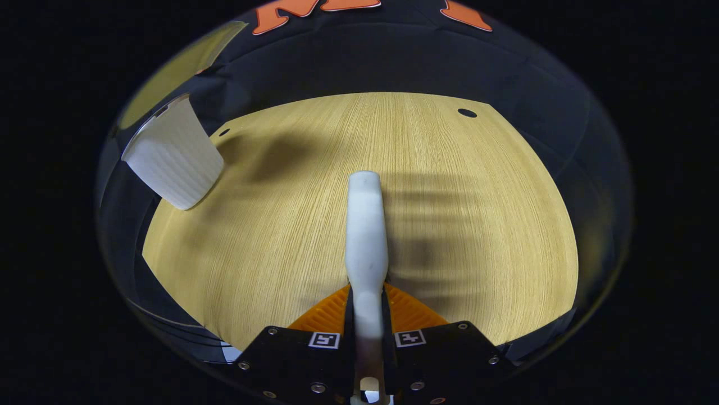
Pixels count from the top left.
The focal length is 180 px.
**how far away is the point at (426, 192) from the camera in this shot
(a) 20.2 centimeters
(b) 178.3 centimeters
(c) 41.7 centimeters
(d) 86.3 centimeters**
a

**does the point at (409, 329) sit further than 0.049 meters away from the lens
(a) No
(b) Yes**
b

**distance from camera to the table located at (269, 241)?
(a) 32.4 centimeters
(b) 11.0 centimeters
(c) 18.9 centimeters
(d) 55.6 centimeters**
c

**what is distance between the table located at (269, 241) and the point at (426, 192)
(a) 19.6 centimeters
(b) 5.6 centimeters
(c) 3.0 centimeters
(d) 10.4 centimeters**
a

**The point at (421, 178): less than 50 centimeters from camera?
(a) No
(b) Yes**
b

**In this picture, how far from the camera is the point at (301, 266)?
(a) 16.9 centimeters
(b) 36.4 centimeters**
a

